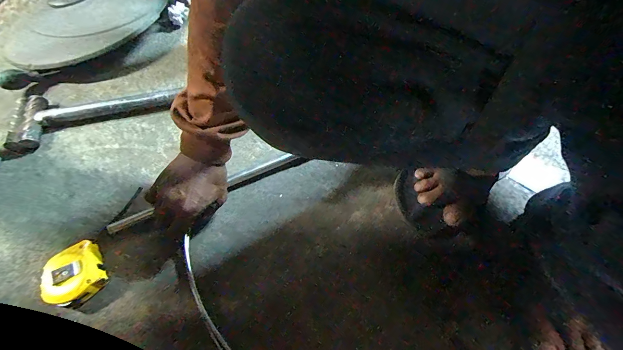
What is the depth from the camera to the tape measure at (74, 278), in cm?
40.8
